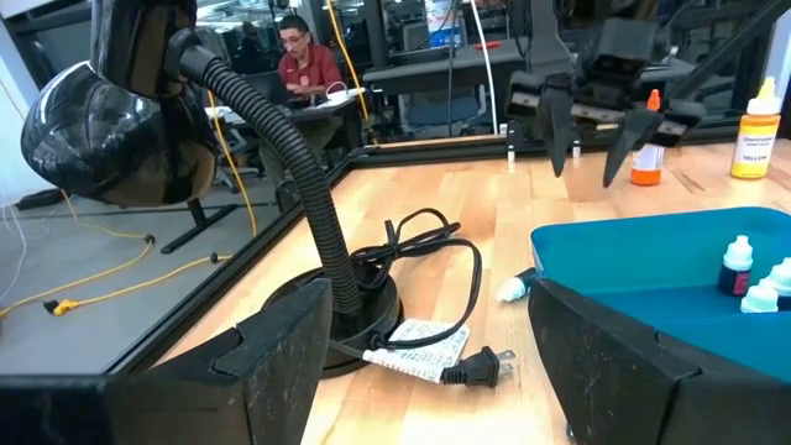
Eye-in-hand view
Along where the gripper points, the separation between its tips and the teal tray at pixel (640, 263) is 8.0 in.
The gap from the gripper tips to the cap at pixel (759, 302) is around 11.0 in.
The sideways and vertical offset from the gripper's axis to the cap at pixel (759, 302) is 9.0 in to the right and 3.2 in down.
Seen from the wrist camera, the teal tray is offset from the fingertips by 7.4 in to the right.
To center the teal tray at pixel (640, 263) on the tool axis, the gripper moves 7.4 in to the right and 3.4 in down.
